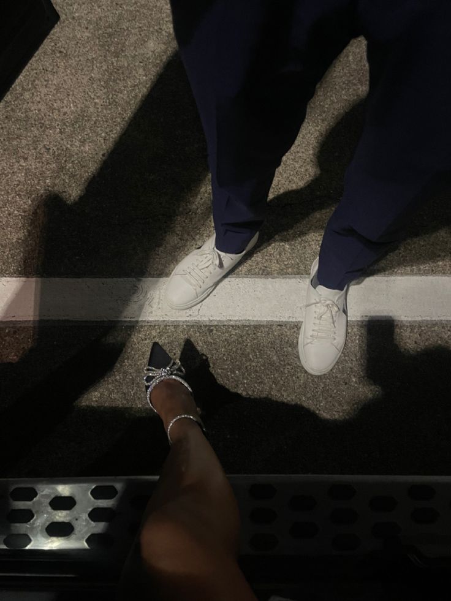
**Please tell me the depth of point (304, 342) as seen from the camera.**
Roughly 1127mm.

**What distance is the black pointed heel shoe from the camera at?**
Roughly 1085mm.

**Which of these is closer to the viewer: point (432, 104) or point (267, 422)?**
Point (432, 104).

